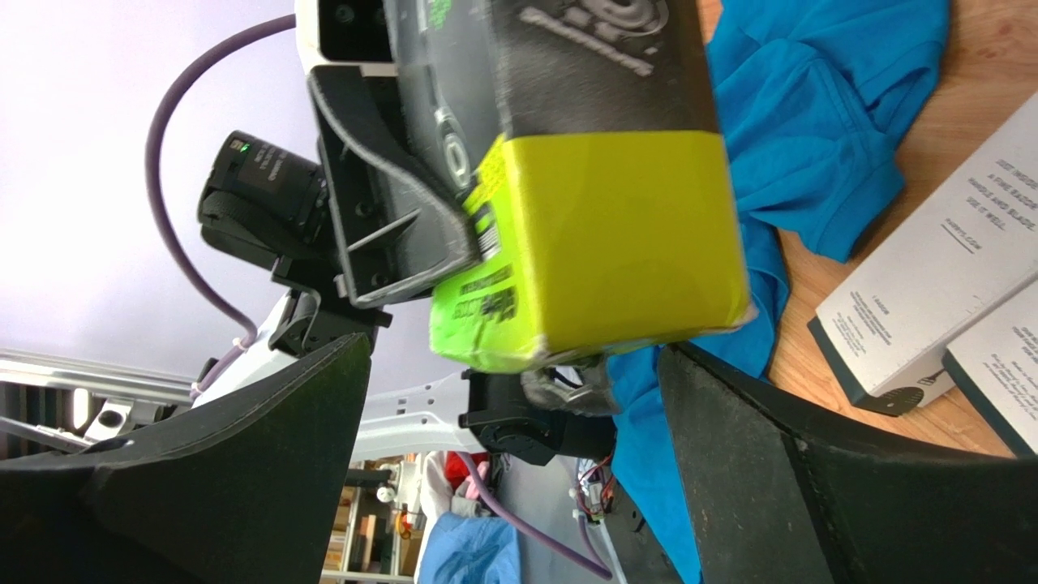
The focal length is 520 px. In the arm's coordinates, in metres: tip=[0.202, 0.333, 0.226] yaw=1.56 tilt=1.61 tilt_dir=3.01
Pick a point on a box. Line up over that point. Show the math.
Box: at (953, 262)
Spot straight below the gripper: (975, 453)
Error right in the picture ~ 0.038 m (measured parallel to the ground, though from here the point appears left of the landing spot)
Error up in the picture ~ 0.063 m
Picture right, in the arm's axes = (cos(yaw), sin(yaw)) = (cos(1.56), sin(1.56)) = (0.011, 1.000)
Picture up, in the arm's axes = (-sin(yaw), cos(yaw)) = (-1.000, 0.011)
Move = error right * picture right + error up * picture up = 0.038 * (0.011, 1.000) + 0.063 * (-1.000, 0.011) = (-0.063, 0.039) m
New position = tip + move = (0.202, 0.333) + (-0.063, 0.039) = (0.139, 0.372) m
Length of the move = sqrt((-0.063)**2 + 0.039**2) = 0.074 m
Lined up before the move (within 0.02 m)? 0.074 >= 0.02, so no
